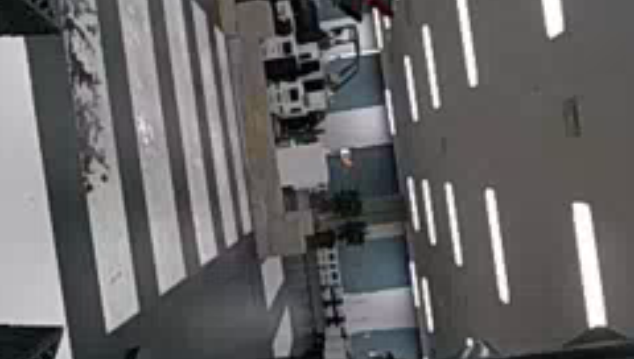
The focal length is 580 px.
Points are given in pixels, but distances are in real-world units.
| est. distance the spot at pixel [67, 230] to the spot at pixel [178, 162] | 1.72 meters |
| 3D distance between the spot at pixel [500, 275] and the spot at pixel [154, 220] | 4.41 meters |
| 3D dist the spot at pixel [387, 326] to the spot at pixel [437, 299] | 3.96 meters |
| the spot at pixel [437, 299] vs the spot at pixel [548, 141] closest | the spot at pixel [548, 141] |
| depth to the spot at pixel [387, 326] | 14.88 meters |
| the spot at pixel [178, 162] distance to camera | 3.86 meters |
